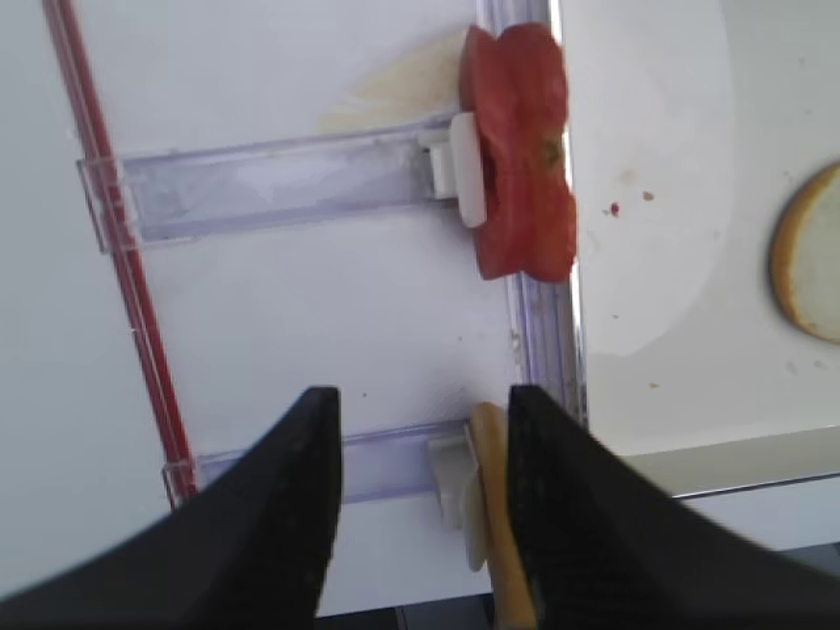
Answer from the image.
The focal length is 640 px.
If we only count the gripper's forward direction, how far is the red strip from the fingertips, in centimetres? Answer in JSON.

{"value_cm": 15.1}

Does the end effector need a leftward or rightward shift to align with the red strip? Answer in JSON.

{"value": "left"}

